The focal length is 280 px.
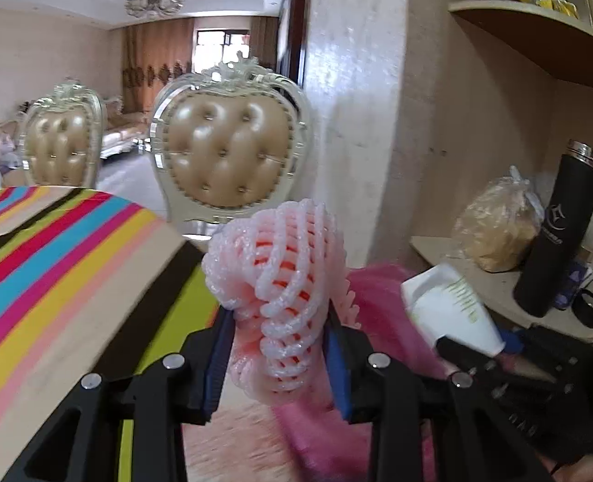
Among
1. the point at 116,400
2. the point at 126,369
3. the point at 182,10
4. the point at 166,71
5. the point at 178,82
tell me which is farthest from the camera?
the point at 166,71

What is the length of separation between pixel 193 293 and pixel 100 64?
5.592m

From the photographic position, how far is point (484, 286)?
1.049ft

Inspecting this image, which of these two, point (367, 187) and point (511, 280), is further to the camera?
point (367, 187)

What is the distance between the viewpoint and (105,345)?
0.680 ft

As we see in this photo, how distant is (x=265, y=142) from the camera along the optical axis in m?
0.847

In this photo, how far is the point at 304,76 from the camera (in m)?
1.162

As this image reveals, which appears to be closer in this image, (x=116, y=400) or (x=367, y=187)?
(x=116, y=400)

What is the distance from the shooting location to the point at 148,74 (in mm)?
4138

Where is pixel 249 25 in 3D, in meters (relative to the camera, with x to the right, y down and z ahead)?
(-0.769, -3.868, 3.964)

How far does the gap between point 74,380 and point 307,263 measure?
0.227 m

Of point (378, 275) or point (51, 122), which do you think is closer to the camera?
point (378, 275)

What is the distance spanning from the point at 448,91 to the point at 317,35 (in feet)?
2.682

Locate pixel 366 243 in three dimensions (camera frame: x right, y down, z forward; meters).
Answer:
(0.120, 0.005, 0.476)

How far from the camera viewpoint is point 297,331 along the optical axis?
103 mm

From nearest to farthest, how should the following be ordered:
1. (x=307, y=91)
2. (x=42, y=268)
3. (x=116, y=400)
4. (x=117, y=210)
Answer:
(x=116, y=400) → (x=42, y=268) → (x=117, y=210) → (x=307, y=91)

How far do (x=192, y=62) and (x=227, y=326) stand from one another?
18.259 feet

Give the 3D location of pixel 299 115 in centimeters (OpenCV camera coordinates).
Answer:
(1.4, -39.7, 83.6)

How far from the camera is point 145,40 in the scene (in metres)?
3.780

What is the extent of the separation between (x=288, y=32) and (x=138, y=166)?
9.151ft

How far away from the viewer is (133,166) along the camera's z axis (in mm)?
3500

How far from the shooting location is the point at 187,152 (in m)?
0.843

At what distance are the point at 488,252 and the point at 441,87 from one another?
24.3 cm
